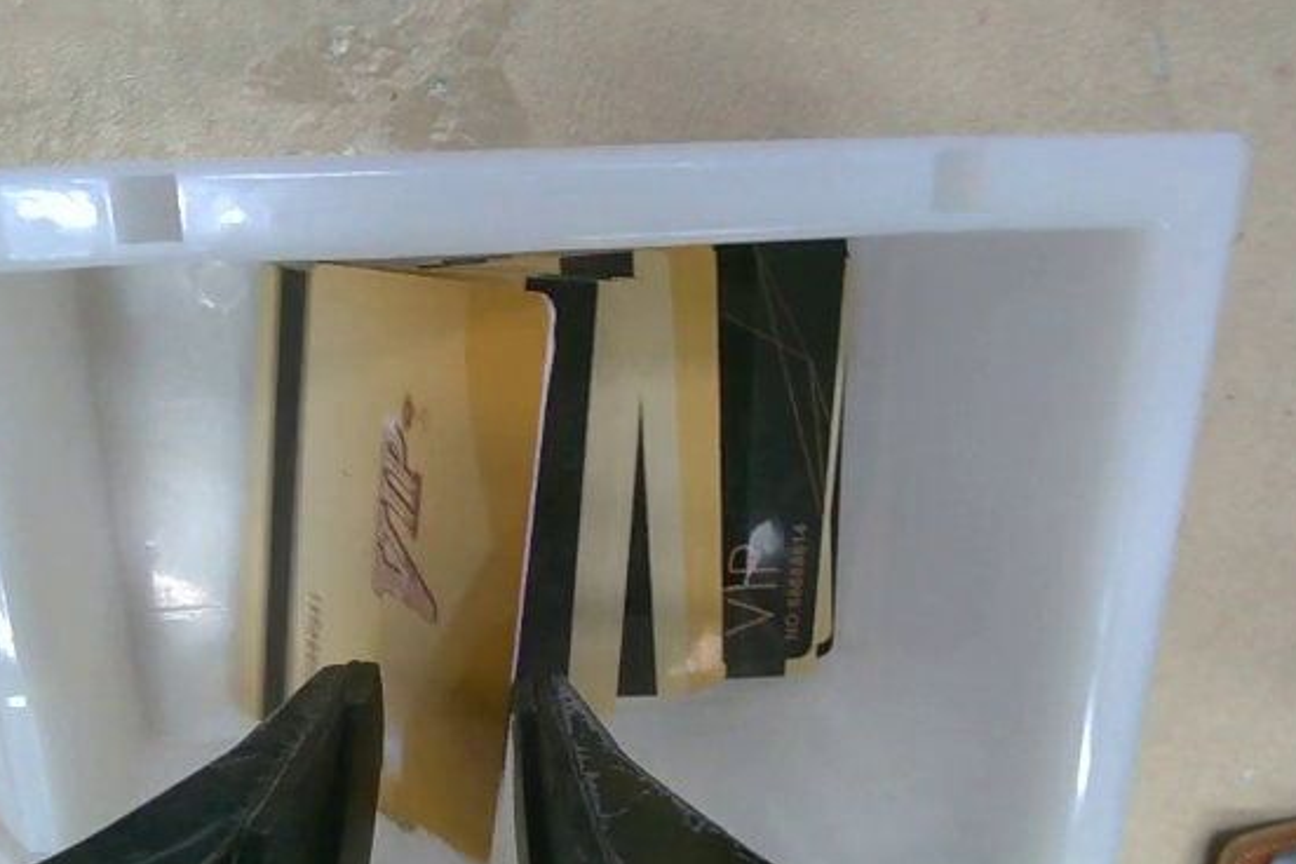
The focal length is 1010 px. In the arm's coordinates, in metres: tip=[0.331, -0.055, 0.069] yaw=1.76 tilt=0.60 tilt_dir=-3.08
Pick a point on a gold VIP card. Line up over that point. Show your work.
Gold VIP card: at (419, 480)
Going straight down, the gripper lands at: (445, 688)
Offset right in the picture ≈ -0.003 m
Offset up in the picture ≈ 0.030 m
Picture right, in the arm's axes = (cos(yaw), sin(yaw)) = (cos(1.76), sin(1.76)) = (-0.188, 0.982)
Picture up, in the arm's axes = (-sin(yaw), cos(yaw)) = (-0.982, -0.188)
Move = offset right * picture right + offset up * picture up = -0.003 * (-0.188, 0.982) + 0.030 * (-0.982, -0.188) = (-0.029, -0.009) m
Goal = tip + move = (0.331, -0.055) + (-0.029, -0.009) = (0.302, -0.064) m
Distance to move = sqrt((-0.029)^2 + (-0.009)^2) = 0.030 m
Already lined up (within 0.02 m)? 0.030 >= 0.02, so no
